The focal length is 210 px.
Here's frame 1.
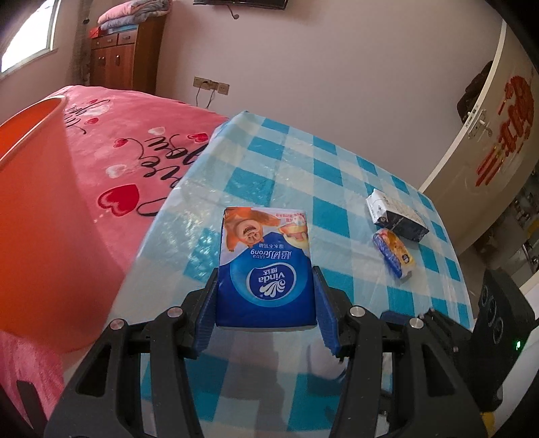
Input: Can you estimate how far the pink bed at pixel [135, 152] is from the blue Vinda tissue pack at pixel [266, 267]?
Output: 18.7 inches
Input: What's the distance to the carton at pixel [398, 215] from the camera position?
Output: 10.5 inches
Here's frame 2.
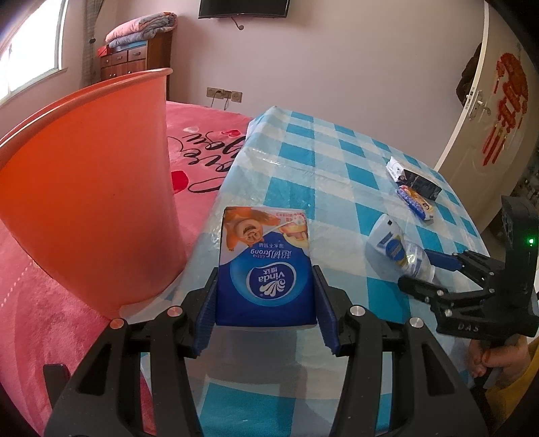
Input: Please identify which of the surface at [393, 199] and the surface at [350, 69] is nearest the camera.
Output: the surface at [393, 199]
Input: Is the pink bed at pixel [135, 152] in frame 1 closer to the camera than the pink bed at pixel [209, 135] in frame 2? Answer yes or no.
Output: yes
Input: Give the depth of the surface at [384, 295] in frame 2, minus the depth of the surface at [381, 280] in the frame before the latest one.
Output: -2.3 inches
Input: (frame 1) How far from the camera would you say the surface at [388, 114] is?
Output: 42.4 inches
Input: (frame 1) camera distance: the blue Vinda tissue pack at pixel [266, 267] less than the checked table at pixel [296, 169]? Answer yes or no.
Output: yes
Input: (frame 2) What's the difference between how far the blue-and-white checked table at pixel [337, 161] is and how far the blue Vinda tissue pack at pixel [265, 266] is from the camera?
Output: 8.4 inches
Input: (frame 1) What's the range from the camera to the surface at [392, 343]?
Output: 2.4 inches
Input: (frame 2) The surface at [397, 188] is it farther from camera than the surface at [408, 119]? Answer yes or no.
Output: no
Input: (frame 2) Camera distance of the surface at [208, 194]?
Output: 15.0 inches
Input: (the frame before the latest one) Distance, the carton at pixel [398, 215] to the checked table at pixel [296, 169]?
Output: 6.9 inches
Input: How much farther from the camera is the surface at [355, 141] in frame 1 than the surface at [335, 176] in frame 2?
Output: 40.1 inches
